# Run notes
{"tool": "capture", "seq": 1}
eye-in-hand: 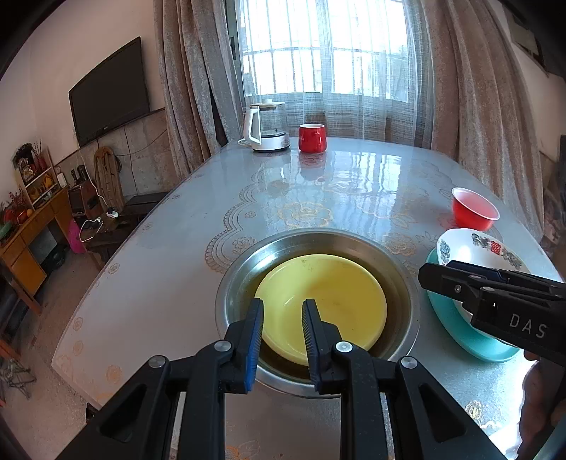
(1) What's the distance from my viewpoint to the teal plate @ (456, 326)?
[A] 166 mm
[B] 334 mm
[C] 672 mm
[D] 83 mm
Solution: A
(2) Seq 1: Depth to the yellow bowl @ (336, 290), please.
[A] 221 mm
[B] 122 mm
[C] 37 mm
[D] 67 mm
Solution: A
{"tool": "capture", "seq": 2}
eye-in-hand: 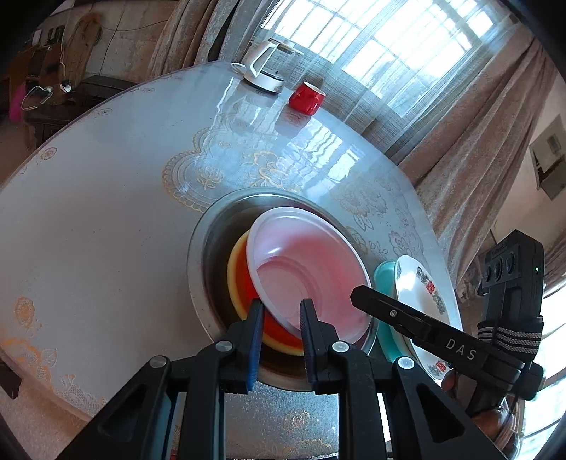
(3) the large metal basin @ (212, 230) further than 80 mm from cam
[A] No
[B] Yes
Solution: B
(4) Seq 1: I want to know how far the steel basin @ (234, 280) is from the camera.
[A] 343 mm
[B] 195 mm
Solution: B
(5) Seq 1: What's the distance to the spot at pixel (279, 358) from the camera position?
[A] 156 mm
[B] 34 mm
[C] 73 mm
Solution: A
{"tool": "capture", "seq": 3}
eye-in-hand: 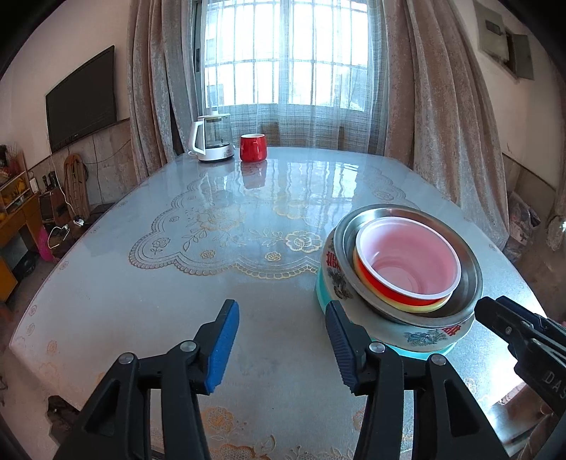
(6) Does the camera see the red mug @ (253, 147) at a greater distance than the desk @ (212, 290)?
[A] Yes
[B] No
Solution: A
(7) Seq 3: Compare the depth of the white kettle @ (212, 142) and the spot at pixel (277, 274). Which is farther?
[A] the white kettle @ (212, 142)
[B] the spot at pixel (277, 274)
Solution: A
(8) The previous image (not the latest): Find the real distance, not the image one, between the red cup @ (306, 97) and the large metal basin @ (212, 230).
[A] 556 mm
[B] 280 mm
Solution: A
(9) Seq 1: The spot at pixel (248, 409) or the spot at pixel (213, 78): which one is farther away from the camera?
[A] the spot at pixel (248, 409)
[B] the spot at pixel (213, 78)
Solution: B
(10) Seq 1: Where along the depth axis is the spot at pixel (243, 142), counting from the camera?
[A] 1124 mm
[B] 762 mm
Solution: B
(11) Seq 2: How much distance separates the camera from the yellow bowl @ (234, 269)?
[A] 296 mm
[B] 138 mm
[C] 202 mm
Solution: B
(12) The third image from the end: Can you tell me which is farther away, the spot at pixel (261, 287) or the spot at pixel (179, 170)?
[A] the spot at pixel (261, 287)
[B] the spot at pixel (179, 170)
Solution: B
